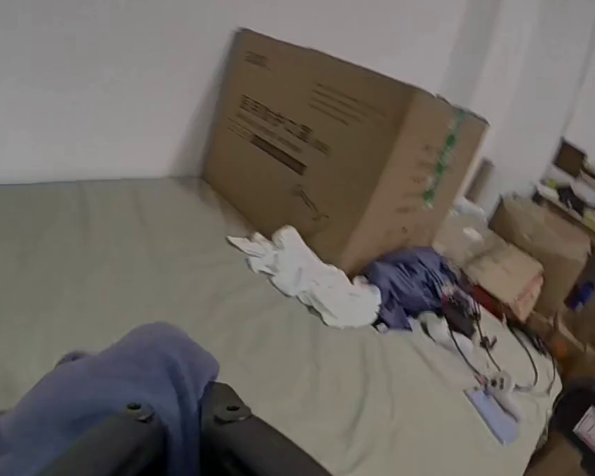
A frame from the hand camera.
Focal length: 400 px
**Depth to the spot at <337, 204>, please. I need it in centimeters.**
I'd say 90.5 cm.

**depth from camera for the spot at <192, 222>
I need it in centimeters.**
That's 97.5 cm.

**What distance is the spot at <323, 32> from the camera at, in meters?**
1.285 m from the camera.

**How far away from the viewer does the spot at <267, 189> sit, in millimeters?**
The camera is 1048 mm from the spot at <267, 189>.

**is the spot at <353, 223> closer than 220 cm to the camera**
Yep

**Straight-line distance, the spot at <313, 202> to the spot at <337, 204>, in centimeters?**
The distance is about 7.1 cm.

